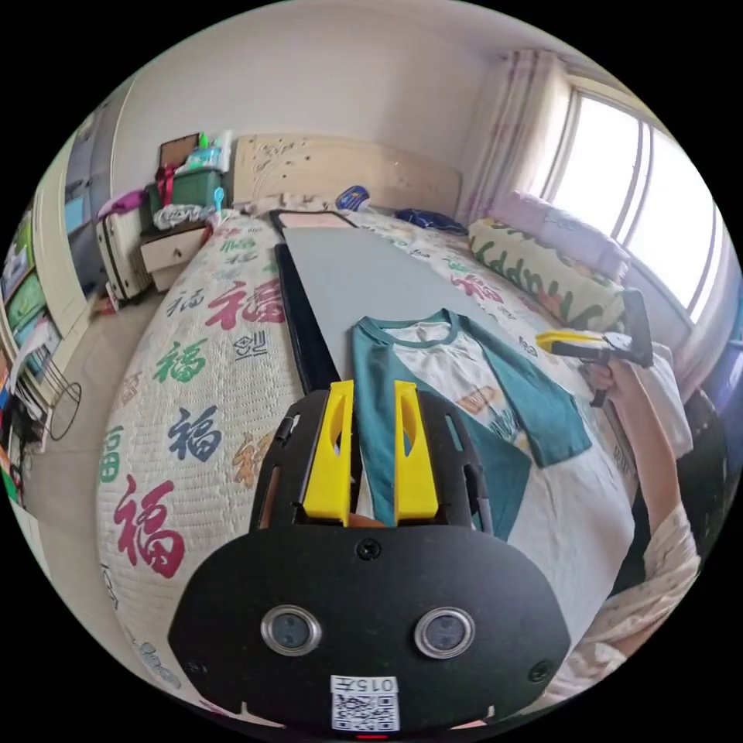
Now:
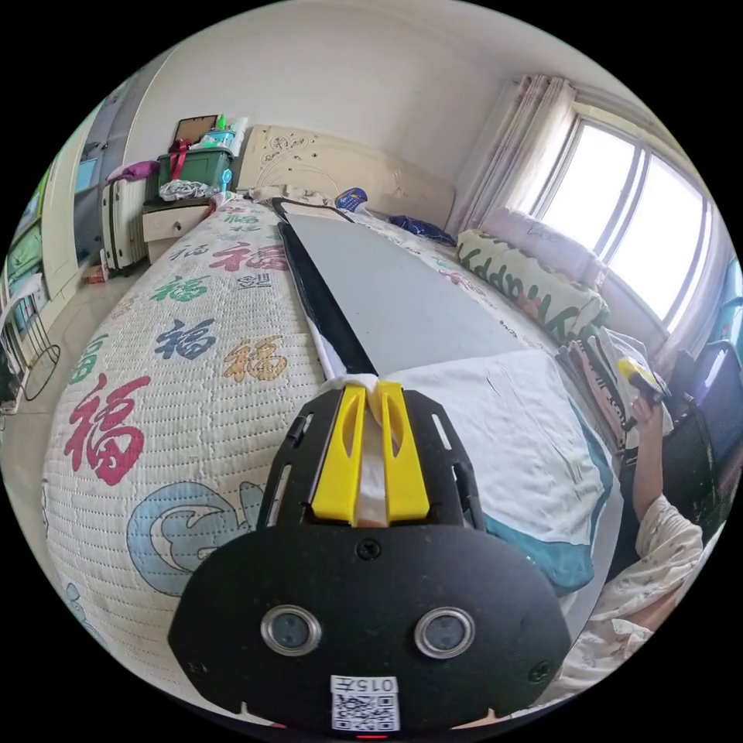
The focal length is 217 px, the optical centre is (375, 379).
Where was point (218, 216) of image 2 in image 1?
[214, 243]
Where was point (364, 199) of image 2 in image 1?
[366, 196]
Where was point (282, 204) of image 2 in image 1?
[280, 216]
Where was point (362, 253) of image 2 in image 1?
[365, 276]
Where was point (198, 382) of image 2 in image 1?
[215, 488]
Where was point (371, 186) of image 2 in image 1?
[371, 181]
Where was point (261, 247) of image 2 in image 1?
[257, 286]
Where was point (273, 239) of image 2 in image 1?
[270, 271]
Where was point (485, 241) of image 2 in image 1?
[498, 231]
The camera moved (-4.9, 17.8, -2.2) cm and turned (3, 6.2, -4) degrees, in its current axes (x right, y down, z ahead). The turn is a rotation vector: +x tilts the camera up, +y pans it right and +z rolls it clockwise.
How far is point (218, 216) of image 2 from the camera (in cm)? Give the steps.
Match in image 1: (214, 243)
Lens distortion: too large to triangulate
Depth: about 96.7 cm
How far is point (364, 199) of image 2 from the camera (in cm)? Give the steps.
Match in image 1: (366, 196)
Lens distortion: too large to triangulate
Depth: about 220.0 cm
